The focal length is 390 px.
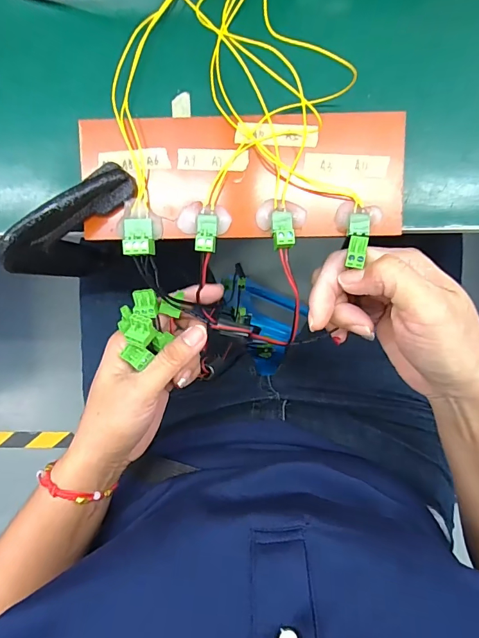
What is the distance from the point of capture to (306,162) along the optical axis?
0.240 metres

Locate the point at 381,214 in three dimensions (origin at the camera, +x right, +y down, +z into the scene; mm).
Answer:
(87, -64, 240)

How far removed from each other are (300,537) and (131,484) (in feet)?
0.644

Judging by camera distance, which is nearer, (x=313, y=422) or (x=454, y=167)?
(x=454, y=167)

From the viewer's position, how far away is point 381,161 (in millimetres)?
239

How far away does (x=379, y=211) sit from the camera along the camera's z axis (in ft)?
0.788

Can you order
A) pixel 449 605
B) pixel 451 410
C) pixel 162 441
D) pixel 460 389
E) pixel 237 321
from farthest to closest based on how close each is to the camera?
1. pixel 237 321
2. pixel 162 441
3. pixel 451 410
4. pixel 460 389
5. pixel 449 605

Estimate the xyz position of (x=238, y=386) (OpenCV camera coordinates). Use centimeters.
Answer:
(-0.1, 7.6, 44.4)

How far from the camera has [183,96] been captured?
0.250 meters

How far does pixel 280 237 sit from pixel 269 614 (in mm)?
190

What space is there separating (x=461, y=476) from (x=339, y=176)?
0.234 metres

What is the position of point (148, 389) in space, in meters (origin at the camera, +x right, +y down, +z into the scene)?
(-0.063, 0.049, 0.274)

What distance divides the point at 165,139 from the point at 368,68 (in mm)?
138

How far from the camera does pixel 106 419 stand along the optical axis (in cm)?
27.6

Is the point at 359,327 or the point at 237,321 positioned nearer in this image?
the point at 359,327

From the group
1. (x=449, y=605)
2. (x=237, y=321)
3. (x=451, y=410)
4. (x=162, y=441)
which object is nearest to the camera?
(x=449, y=605)

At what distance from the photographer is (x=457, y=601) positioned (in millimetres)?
188

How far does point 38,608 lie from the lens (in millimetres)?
198

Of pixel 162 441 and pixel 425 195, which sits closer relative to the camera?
pixel 425 195

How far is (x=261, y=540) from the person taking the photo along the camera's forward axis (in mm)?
212

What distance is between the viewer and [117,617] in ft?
0.596

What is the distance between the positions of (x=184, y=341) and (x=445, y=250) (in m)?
0.408

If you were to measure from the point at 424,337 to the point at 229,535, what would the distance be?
152 mm
